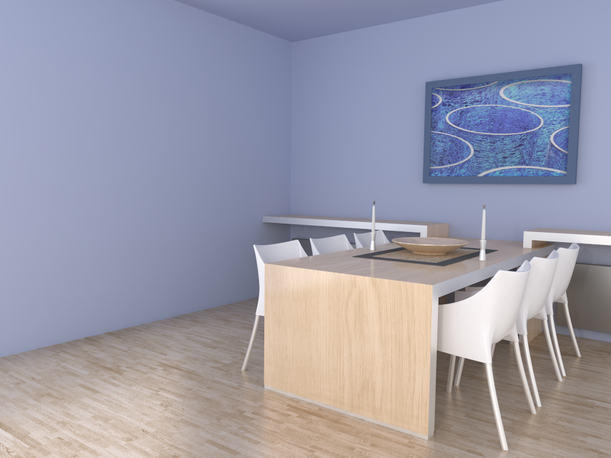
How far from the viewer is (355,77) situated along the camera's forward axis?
5245 millimetres

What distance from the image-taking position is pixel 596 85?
398 centimetres

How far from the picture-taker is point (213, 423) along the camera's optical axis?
101 inches

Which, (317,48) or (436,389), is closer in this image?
(436,389)

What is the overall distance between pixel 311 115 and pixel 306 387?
135 inches

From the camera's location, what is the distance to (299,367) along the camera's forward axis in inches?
112

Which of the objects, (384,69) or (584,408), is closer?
(584,408)

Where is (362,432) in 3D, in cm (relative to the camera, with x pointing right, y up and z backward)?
(27, -96, -249)

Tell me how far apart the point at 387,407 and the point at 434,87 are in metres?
3.09

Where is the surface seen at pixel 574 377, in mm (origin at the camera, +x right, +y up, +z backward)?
(1658, -912, -3256)

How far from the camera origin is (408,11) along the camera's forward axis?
4639 millimetres

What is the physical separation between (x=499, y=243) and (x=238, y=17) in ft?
10.0

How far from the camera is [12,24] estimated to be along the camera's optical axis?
11.3 feet

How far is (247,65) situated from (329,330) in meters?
3.31

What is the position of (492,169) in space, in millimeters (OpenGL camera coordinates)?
(1560, 495, -4413)

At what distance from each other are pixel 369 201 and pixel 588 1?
95.2 inches

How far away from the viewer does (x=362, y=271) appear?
2718 millimetres

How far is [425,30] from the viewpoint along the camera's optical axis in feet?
15.7

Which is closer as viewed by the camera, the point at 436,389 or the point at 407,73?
the point at 436,389

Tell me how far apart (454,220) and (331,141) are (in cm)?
154

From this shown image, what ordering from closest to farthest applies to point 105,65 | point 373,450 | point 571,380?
1. point 373,450
2. point 571,380
3. point 105,65

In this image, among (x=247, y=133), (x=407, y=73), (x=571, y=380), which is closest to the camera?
(x=571, y=380)

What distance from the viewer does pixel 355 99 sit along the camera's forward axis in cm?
526
